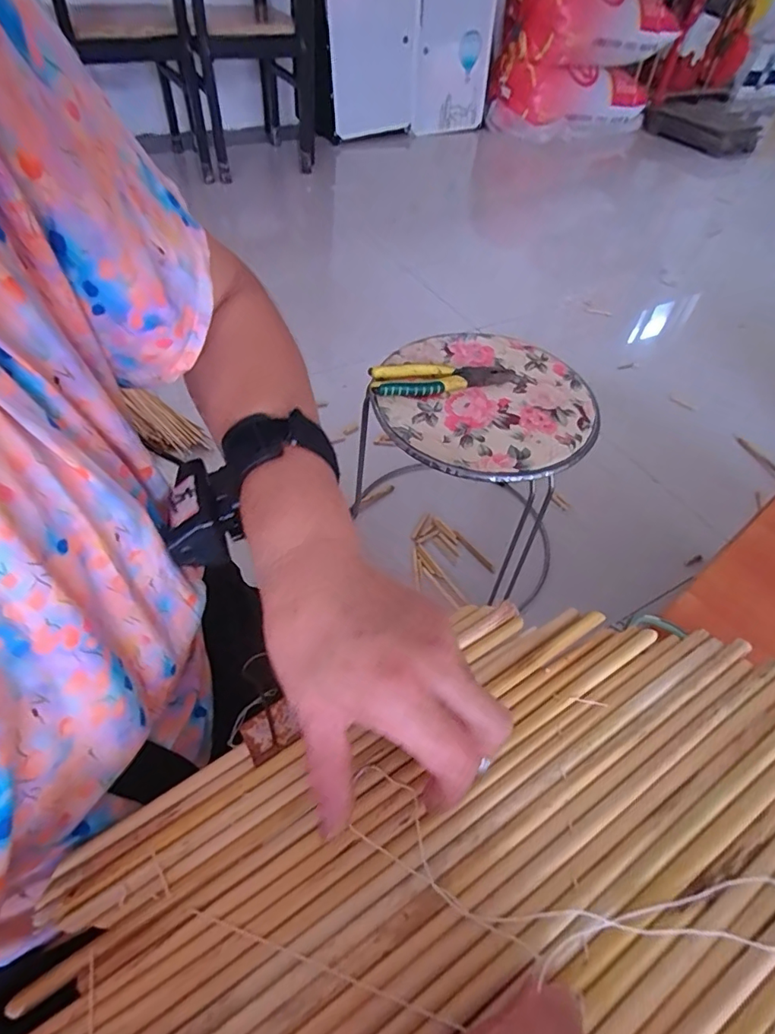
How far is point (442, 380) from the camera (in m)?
0.648
